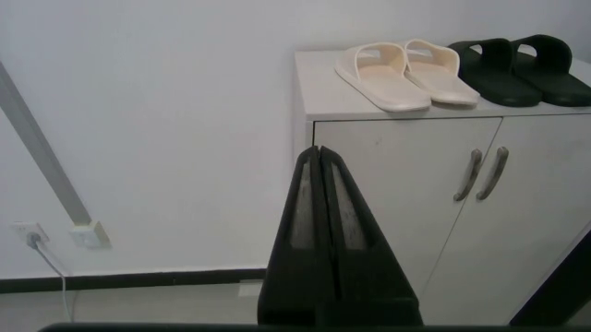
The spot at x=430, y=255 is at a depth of six hundred seventeen millimetres.
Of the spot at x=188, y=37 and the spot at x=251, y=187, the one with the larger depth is the spot at x=251, y=187.
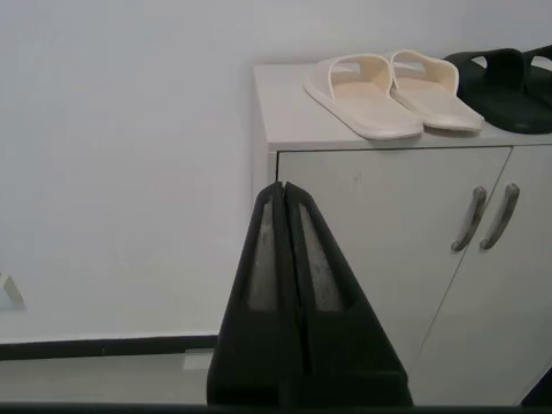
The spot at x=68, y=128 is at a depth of six hundred seventy-one millimetres.
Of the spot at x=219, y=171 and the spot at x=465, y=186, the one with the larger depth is the spot at x=219, y=171.
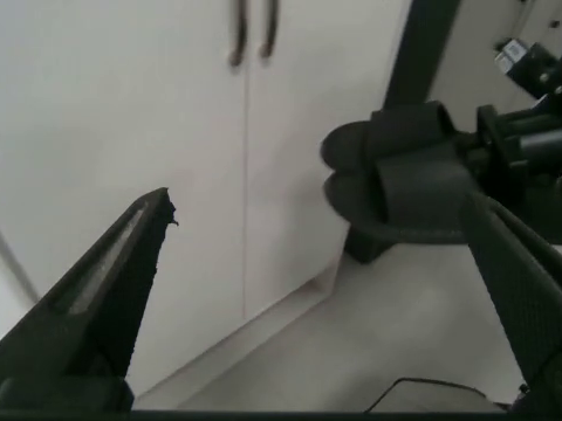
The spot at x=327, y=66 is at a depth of five hundred twenty-three millimetres.
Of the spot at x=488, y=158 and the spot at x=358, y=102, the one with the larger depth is the spot at x=358, y=102.
